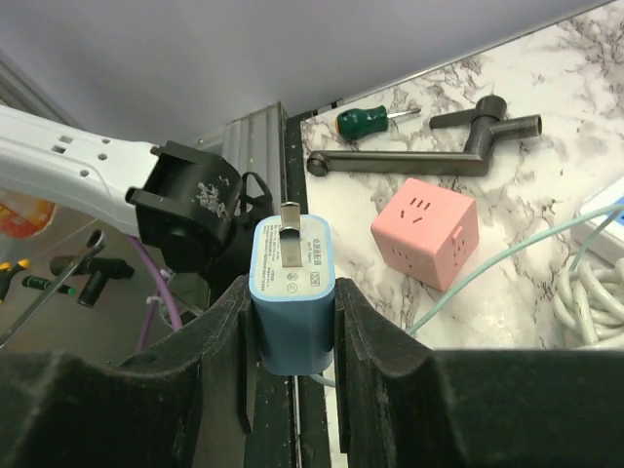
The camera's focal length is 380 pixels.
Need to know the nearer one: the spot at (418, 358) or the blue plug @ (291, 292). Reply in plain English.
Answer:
Of the two, the spot at (418, 358) and the blue plug @ (291, 292), the one nearest the camera is the spot at (418, 358).
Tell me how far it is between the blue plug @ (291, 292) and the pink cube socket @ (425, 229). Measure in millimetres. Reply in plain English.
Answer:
In the real scene, the blue plug @ (291, 292) and the pink cube socket @ (425, 229) are separated by 188 millimetres, point to point.
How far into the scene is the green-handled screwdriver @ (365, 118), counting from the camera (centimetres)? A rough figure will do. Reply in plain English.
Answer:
In camera coordinates, the green-handled screwdriver @ (365, 118) has a depth of 44 centimetres.
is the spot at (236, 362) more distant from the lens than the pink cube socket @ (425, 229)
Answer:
No.
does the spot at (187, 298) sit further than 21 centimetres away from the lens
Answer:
Yes.
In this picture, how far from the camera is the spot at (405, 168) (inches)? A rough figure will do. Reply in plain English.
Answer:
Along the camera's viewing axis, the spot at (405, 168) is 16 inches out.
